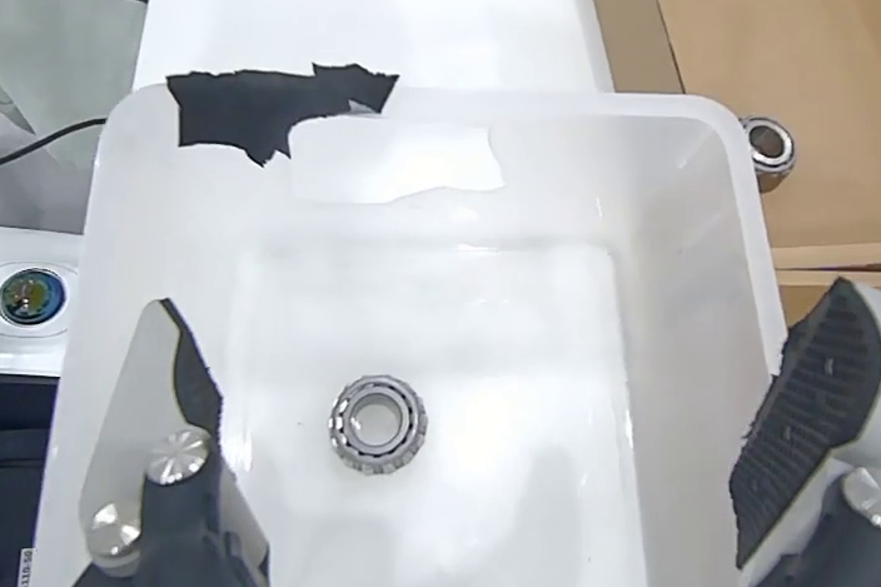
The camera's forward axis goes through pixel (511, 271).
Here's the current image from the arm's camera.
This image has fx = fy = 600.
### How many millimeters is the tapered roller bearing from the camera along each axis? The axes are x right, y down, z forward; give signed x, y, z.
(-46, 57, 233)

